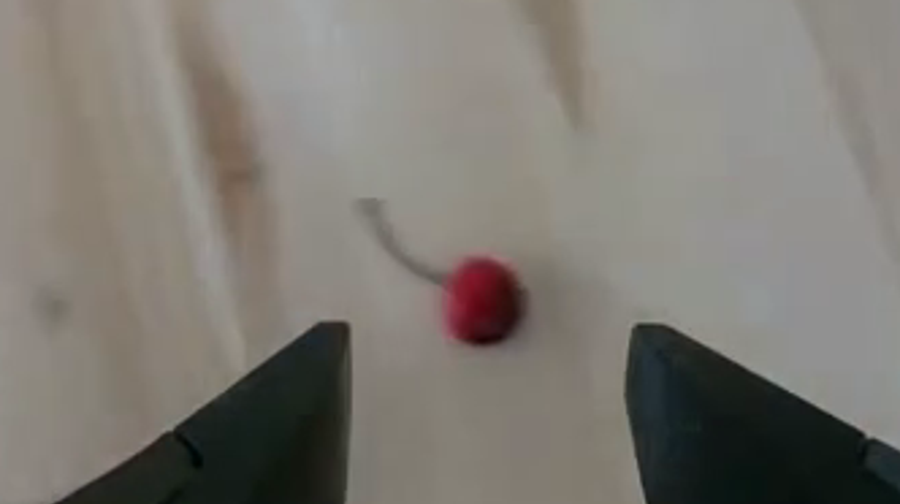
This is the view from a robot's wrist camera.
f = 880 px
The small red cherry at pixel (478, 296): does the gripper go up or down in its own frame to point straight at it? Down.
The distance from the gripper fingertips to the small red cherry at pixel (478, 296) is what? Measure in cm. 12.3 centimetres.
